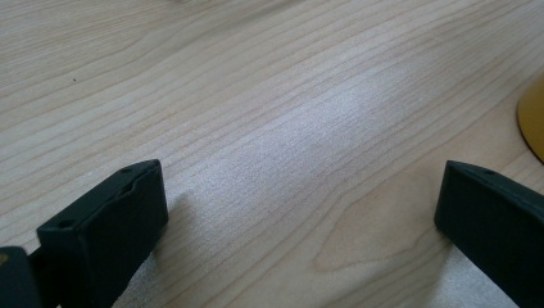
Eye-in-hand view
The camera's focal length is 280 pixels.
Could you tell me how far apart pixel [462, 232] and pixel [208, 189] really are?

3.2 inches.

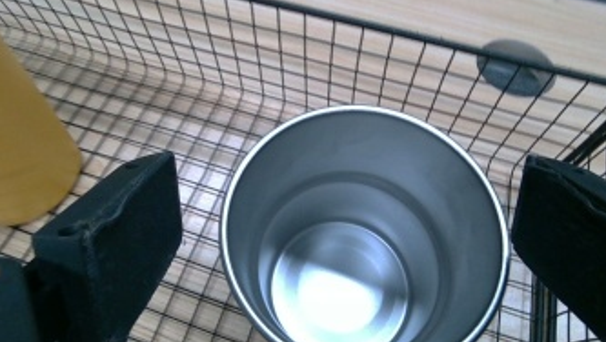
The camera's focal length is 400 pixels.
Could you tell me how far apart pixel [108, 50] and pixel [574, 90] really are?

11.5 inches.

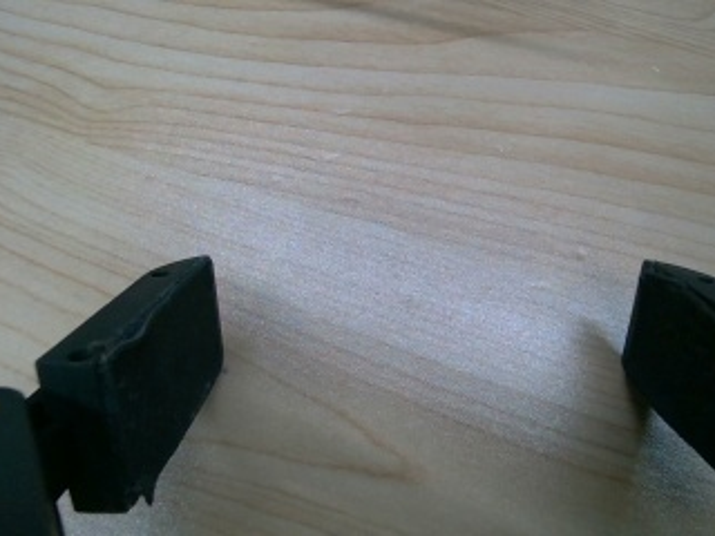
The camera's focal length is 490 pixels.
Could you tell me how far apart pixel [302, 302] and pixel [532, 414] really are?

2.1 inches.

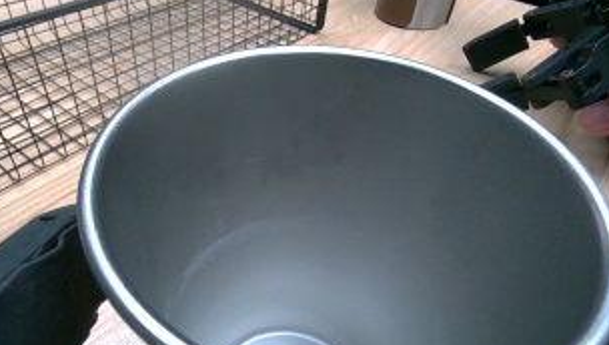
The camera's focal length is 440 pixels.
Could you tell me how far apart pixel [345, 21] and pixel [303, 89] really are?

13.2 inches.

